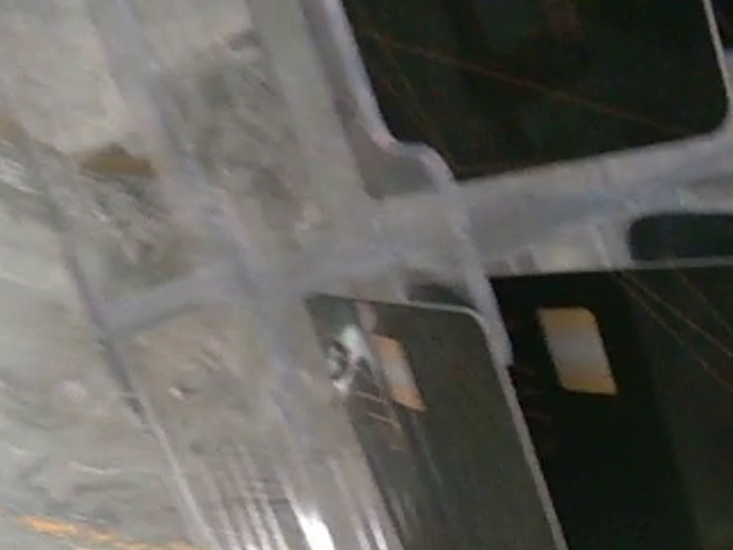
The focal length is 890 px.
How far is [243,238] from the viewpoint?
16.8 centimetres

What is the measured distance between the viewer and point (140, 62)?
6.33 inches

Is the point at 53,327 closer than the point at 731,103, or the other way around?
the point at 731,103

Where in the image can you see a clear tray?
(277,455)

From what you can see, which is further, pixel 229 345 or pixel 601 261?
pixel 229 345

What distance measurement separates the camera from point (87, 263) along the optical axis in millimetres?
165

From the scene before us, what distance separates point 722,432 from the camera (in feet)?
0.32

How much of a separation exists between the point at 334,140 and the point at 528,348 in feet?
0.23

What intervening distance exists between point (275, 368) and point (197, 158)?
4.3 cm

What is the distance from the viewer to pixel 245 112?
0.16 metres

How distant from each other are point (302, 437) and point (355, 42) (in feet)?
0.29

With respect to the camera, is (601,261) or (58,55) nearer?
(601,261)

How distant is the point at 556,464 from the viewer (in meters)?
0.11

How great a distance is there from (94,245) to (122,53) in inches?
1.38

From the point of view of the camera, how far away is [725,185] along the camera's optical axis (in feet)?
0.30

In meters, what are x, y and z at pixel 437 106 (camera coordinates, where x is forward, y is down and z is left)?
(0.107, -0.020, -0.008)

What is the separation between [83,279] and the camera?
165 mm

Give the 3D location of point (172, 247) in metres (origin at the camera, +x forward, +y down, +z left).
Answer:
(0.166, -0.005, 0.036)
